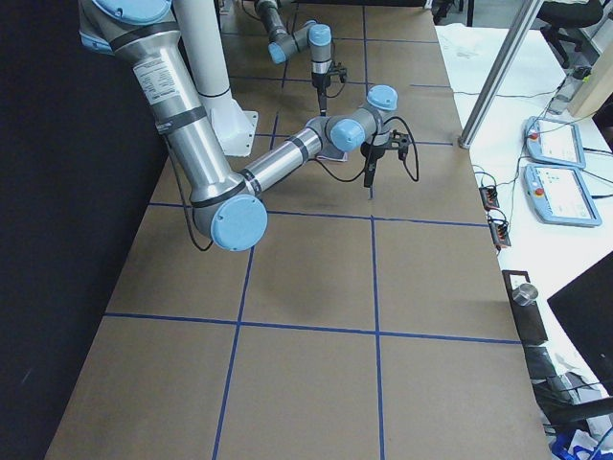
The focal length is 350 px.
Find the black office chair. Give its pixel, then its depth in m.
(556, 19), 3.056 m
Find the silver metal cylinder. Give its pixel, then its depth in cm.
(526, 293), 109.4 cm
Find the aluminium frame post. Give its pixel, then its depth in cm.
(503, 68), 114.2 cm
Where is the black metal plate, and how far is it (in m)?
(531, 327), 1.055 m
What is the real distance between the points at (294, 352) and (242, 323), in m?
0.172
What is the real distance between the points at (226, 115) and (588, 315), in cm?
128.5
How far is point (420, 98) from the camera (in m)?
1.635
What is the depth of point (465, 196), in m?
1.294
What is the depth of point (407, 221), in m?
1.228
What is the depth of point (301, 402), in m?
0.908
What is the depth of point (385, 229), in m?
1.213
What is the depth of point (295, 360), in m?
0.962
